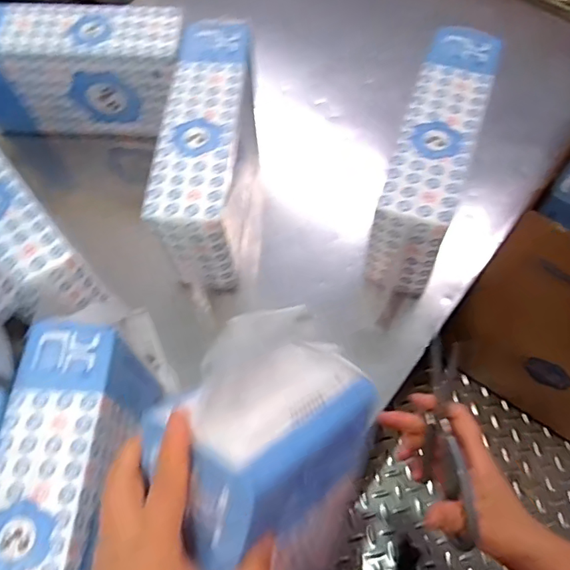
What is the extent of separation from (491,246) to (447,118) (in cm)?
26.5

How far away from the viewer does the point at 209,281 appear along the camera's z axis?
68.8cm

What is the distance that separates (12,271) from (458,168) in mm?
502

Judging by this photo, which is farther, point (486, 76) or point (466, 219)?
point (466, 219)

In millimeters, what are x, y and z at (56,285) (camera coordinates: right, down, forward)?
(-244, 1, 557)

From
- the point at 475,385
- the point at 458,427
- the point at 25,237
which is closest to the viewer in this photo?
the point at 458,427

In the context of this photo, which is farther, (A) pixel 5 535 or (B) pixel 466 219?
(B) pixel 466 219

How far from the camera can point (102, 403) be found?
1.585 feet

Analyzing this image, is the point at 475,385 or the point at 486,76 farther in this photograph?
the point at 475,385

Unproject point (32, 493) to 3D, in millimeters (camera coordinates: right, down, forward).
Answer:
(-217, 180, 443)

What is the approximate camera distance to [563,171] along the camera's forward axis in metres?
0.744

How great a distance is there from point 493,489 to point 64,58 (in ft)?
2.367

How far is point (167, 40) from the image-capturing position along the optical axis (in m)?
0.710

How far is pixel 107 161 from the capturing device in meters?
0.882

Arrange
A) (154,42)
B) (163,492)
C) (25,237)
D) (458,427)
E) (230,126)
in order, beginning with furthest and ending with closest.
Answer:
(154,42), (230,126), (25,237), (458,427), (163,492)

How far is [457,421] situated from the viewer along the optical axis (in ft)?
1.322

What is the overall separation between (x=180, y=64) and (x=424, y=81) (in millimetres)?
313

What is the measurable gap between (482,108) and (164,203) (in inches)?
15.50

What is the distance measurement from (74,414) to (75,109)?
509mm

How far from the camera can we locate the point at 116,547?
0.902ft

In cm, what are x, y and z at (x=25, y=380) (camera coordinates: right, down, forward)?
(-24.7, 9.1, 49.5)

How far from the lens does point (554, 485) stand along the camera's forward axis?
87.4 centimetres

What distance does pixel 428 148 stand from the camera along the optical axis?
613 mm
